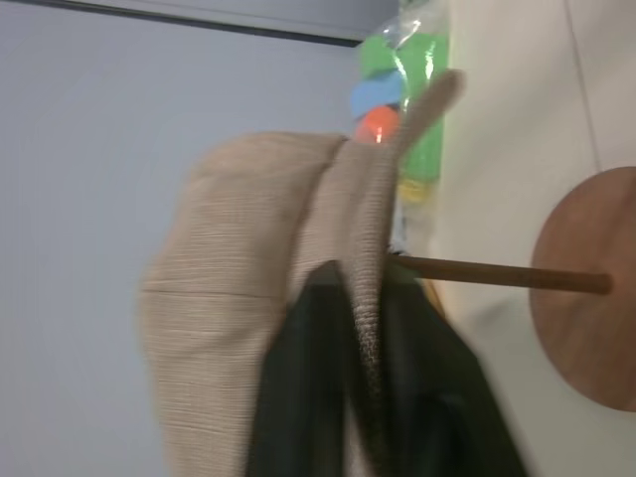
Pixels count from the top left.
Operator: Which one's nearer, the point at (333, 200) or the stand @ (586, 288)?
Robot: the point at (333, 200)
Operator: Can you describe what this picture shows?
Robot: A dark gripper is at a beige fabric item next to a brown rod and disc, with colourful objects in clear plastic behind it on a pale surface.
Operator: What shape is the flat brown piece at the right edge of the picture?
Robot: Round
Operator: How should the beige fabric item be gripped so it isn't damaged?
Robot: Gently, by its edge
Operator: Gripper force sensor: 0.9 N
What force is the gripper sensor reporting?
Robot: 0.9 N
Operator: From where this photo was taken, how far away is the cap @ (269, 299) (millimetres)?
Robot: 124 mm
